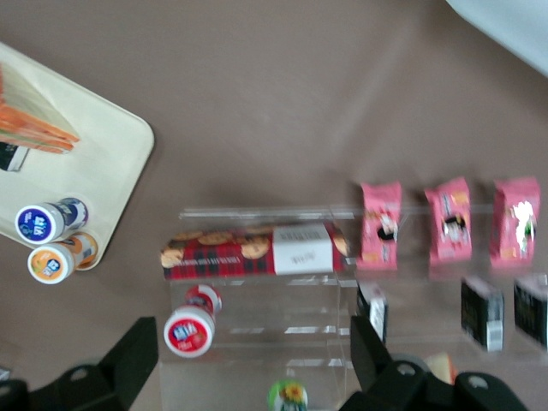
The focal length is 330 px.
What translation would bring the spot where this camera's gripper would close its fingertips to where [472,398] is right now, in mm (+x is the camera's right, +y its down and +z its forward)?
(59, -4, -72)

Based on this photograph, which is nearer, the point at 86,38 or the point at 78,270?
the point at 86,38

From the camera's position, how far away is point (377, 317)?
401 mm

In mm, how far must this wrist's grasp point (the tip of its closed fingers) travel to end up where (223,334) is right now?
415

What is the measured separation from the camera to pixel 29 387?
0.577 metres

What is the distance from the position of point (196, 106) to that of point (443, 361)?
477 millimetres

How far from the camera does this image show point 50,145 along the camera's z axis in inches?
18.73

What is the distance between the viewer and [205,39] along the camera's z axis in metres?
0.479

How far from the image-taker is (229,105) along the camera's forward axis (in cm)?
49.5

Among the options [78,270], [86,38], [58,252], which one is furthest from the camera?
[78,270]

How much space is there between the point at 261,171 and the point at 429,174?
26.2 centimetres

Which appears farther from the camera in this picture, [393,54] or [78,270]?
[78,270]

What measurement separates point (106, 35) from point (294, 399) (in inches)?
21.82

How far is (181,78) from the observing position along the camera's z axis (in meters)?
0.488

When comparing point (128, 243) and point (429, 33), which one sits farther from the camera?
point (128, 243)

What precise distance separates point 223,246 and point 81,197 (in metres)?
0.265

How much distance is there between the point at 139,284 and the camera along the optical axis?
1.783 feet

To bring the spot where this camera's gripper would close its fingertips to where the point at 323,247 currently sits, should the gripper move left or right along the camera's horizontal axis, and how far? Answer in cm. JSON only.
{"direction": "right", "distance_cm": 6.7}

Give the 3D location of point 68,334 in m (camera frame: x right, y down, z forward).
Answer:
(-0.358, 0.220, 0.559)

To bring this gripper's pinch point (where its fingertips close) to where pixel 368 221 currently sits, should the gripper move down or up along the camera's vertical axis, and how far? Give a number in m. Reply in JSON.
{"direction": "up", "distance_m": 0.032}

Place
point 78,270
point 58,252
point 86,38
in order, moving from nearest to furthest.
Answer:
point 58,252 < point 86,38 < point 78,270

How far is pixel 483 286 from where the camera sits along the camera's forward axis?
0.418m

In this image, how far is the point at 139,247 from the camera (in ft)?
1.747

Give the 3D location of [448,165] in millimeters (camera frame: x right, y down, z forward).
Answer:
(266, -63, 512)

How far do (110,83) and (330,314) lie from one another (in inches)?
19.53

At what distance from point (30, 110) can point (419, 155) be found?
0.564 meters

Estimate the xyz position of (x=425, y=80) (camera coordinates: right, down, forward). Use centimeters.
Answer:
(22.2, -18.8, 49.0)
